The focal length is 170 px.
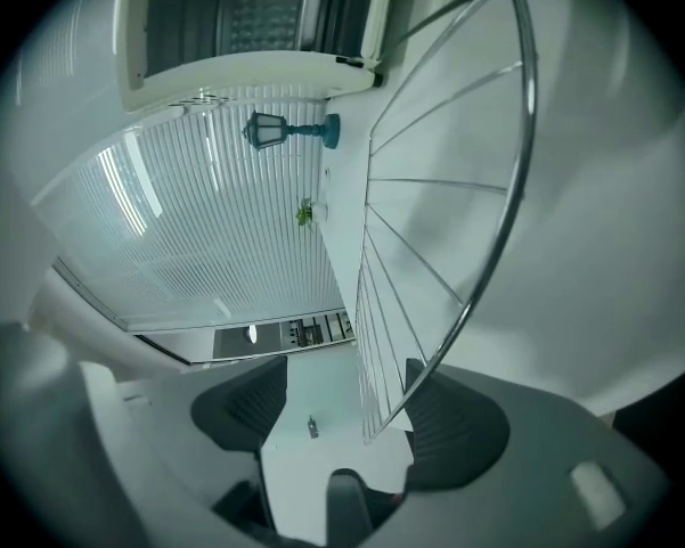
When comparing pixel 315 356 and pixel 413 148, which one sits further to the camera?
pixel 315 356

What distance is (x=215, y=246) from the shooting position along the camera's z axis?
569mm

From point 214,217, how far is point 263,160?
25.5 centimetres

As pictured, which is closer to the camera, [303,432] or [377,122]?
[377,122]

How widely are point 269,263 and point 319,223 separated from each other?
0.969ft

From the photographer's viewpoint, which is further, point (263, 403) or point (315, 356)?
point (315, 356)

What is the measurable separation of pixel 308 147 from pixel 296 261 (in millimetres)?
449

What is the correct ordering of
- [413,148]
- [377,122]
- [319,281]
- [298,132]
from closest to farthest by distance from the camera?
[413,148] < [377,122] < [298,132] < [319,281]

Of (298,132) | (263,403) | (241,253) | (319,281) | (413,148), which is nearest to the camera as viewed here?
(263,403)

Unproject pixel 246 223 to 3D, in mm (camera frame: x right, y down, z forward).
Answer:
(-334, -176, 545)

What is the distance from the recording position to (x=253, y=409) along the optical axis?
0.193 feet

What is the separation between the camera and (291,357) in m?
1.646

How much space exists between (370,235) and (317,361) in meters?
1.694

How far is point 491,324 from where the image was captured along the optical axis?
0.084 m

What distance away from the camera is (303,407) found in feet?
4.196

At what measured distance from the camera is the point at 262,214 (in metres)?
0.540

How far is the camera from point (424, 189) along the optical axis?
0.125m

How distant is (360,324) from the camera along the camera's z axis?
0.321m

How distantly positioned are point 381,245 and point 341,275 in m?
0.202

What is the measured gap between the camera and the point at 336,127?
27.7 centimetres

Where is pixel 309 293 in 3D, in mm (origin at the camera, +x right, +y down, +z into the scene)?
(-179, 105, 919)

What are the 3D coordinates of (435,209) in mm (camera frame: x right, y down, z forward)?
(72, -50, 118)

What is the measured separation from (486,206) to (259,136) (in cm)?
36.3
